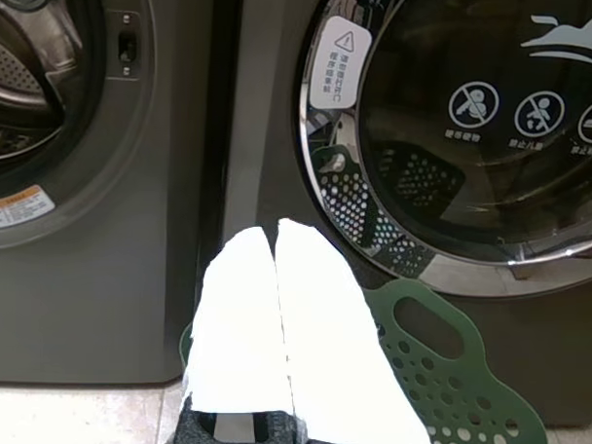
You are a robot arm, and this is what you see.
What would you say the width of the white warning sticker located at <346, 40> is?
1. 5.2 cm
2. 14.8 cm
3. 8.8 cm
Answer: 1
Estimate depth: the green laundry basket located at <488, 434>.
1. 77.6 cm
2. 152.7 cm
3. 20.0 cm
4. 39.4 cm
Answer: 1
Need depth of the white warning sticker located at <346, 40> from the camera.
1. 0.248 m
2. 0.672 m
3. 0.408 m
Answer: 2
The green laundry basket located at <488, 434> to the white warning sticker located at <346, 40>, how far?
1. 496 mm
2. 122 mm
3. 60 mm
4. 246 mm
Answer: 1
